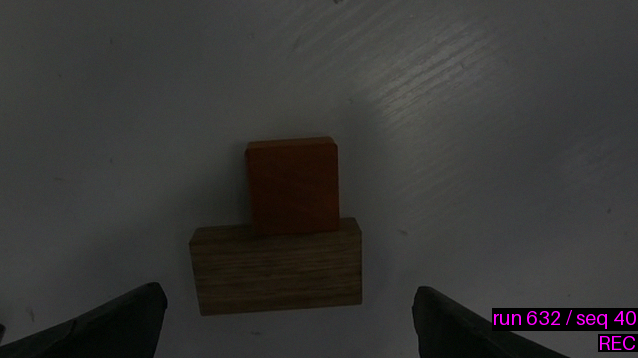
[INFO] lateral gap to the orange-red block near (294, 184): Right: 0.2cm.
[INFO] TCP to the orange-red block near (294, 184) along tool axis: 2.5cm.
